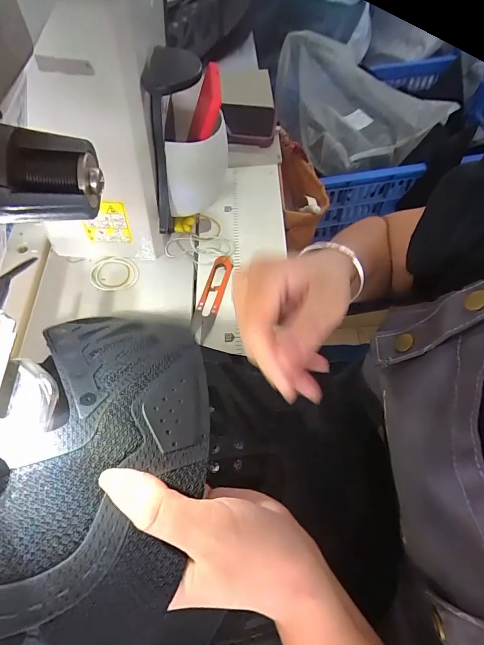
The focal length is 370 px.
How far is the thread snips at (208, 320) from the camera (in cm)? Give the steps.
Edge pixels: (228, 256), (197, 341)
Actual size ~ 10.7 cm
Size in the image = sqrt((228 - 197)**2 + (341 - 256)**2) = 90 px
Depth = focal length * actual size / size in the image = 370 * 10.7 / 90 = 44.0 cm
